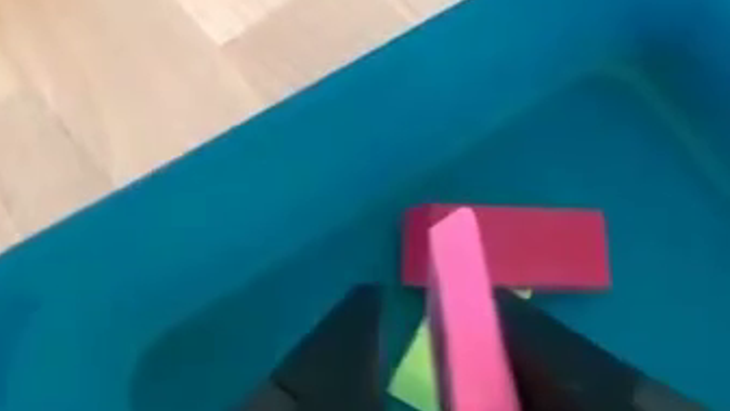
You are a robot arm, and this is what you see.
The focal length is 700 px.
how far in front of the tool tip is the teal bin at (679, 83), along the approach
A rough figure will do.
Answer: Around 10 centimeters
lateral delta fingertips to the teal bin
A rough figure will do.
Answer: 7 centimeters to the right
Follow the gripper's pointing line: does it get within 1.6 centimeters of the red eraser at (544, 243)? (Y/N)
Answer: N
